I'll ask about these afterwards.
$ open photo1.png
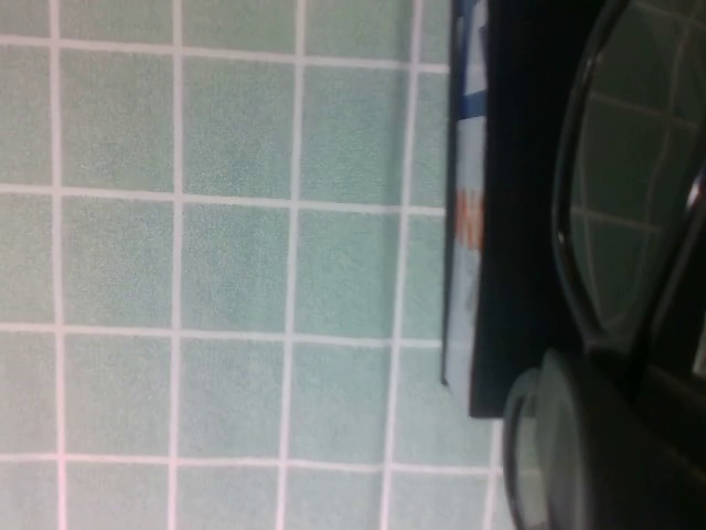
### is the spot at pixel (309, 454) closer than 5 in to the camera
nope

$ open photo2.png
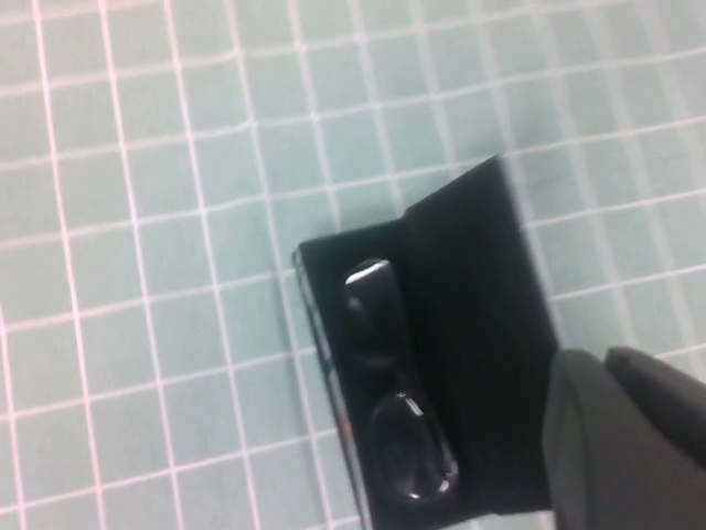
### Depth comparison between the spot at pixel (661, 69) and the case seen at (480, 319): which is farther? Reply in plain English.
That's the spot at pixel (661, 69).

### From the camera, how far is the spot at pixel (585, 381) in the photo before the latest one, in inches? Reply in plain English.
Depth: 4.0 in.

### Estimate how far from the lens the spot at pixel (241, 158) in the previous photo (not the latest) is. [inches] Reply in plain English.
Roughly 9.0 in from the viewpoint.

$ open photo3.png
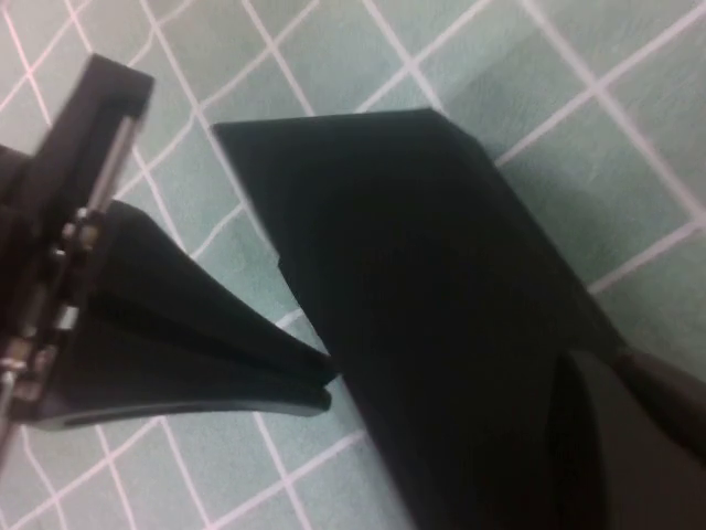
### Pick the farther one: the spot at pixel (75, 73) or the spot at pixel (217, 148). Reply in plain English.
The spot at pixel (75, 73) is the more distant one.

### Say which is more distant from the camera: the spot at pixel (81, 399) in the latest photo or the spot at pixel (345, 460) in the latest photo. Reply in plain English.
The spot at pixel (345, 460) in the latest photo.

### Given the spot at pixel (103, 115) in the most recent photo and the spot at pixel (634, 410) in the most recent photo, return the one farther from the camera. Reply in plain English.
Probably the spot at pixel (103, 115) in the most recent photo.

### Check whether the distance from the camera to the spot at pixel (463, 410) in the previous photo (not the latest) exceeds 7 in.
yep

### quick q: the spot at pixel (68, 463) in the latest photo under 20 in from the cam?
yep

